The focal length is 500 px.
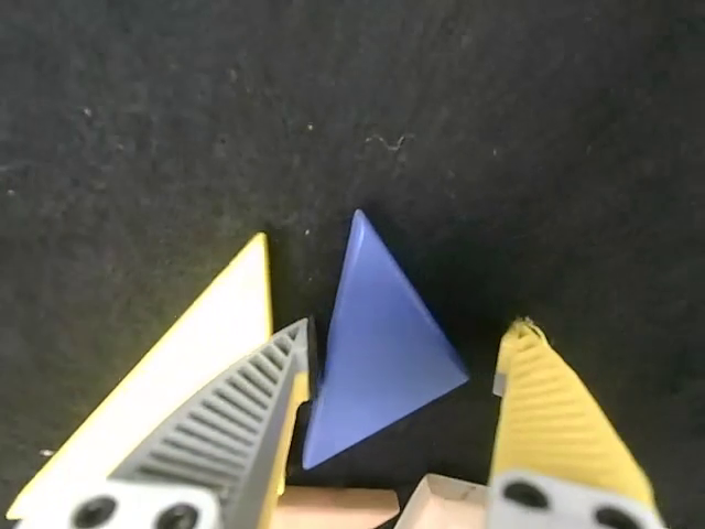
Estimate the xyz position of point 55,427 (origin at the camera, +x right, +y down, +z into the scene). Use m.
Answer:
(-0.069, 0.041, 0.122)

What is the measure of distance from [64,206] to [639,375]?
0.455 ft

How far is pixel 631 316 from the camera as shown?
4.68 inches

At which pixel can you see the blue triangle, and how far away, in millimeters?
(375,353), 110 millimeters

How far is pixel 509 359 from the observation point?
0.357 ft

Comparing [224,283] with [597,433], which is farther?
[224,283]

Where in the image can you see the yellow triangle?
(187, 387)

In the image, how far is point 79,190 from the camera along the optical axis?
10.3 centimetres

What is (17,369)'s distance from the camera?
116 mm

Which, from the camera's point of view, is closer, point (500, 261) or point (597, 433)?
point (597, 433)

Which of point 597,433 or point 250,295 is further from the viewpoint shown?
point 250,295

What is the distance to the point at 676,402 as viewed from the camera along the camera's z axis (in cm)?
12.8

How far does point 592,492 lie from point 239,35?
97 millimetres

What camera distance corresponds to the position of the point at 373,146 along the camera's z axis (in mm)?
103

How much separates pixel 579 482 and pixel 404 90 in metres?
0.075

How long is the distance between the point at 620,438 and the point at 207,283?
0.113 m

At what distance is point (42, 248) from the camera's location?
0.107 m

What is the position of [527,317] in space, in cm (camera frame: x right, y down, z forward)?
(4.4, 1.4, 11.9)

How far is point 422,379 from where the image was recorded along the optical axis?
11.4 centimetres
